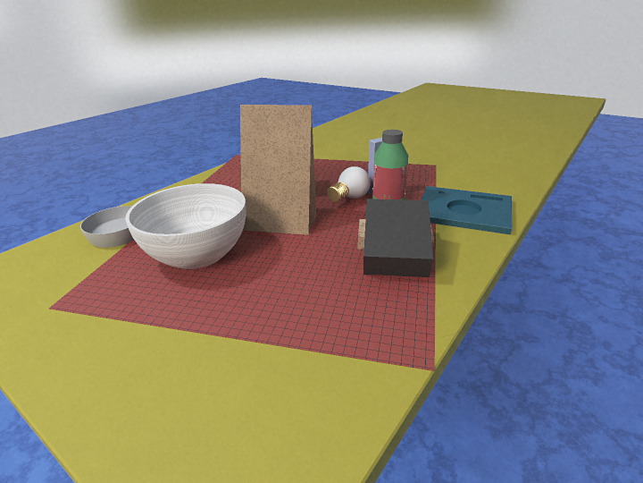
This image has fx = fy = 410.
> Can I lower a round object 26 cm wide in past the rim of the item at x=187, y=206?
no
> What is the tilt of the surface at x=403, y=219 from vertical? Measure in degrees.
around 72 degrees
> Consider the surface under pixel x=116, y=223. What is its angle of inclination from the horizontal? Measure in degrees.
around 2 degrees
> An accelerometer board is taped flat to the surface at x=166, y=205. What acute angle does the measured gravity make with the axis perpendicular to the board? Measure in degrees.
around 78 degrees
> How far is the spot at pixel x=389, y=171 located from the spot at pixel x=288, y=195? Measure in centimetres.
around 16 cm
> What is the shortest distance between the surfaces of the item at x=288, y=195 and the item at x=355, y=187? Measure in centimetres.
around 3 cm
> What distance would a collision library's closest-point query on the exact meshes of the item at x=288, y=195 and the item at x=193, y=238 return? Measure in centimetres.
around 2 cm
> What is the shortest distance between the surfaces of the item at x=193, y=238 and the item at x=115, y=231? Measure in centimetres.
around 4 cm
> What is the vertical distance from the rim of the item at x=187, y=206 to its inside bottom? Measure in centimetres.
around 7 cm
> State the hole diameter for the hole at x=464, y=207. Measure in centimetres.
around 5 cm
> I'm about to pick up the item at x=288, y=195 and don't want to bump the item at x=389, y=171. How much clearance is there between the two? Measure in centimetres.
around 10 cm
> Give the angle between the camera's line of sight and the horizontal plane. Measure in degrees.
around 31 degrees
